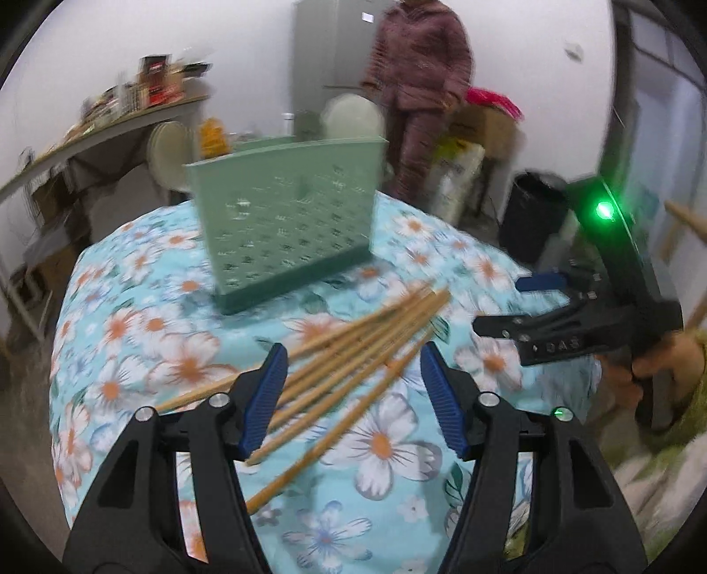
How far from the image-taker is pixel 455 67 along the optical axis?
2.953ft

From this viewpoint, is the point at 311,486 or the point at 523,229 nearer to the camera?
the point at 311,486

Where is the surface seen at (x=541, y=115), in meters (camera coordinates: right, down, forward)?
(1.102, -0.983, 1.101)

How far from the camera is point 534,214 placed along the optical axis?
109.9cm

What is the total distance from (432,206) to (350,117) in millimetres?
1295

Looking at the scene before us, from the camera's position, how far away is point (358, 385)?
185mm

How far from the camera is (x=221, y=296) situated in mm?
227

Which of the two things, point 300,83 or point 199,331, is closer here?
point 199,331

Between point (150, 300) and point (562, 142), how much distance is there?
1858mm

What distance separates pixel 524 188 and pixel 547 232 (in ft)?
0.960

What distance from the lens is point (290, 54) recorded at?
63.74 inches

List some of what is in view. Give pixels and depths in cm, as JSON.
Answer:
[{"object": "green perforated utensil holder", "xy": [287, 221], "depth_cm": 22.9}, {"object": "floral tablecloth", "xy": [146, 322], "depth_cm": 18.4}]

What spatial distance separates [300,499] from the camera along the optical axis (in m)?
0.117

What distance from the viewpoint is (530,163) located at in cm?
131.2

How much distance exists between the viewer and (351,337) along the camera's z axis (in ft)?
0.713

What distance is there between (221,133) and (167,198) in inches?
27.37

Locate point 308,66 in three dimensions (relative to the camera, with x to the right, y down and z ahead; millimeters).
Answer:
(-350, -1615, 1546)

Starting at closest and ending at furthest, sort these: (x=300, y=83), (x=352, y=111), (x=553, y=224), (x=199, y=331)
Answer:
(x=199, y=331), (x=352, y=111), (x=553, y=224), (x=300, y=83)
